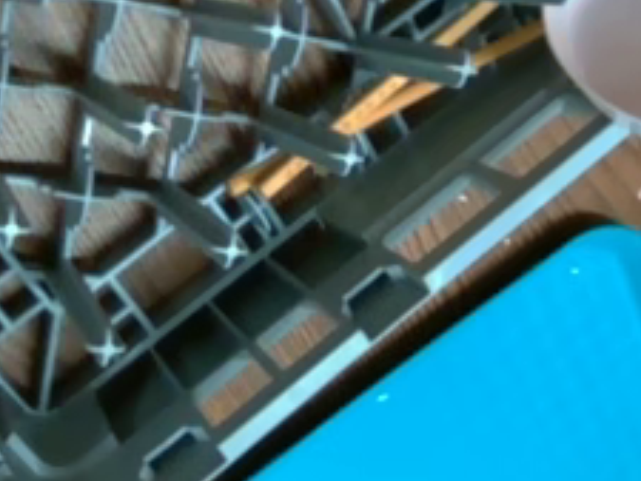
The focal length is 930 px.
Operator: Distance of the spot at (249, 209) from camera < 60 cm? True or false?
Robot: true
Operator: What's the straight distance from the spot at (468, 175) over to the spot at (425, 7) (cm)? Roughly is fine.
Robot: I get 8 cm.
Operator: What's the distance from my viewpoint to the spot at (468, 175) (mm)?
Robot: It's about 378 mm away.
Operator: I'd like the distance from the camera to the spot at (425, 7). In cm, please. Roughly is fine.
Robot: The depth is 40 cm.
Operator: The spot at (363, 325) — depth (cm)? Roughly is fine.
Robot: 34 cm from the camera.
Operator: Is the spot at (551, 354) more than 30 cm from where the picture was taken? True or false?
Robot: true
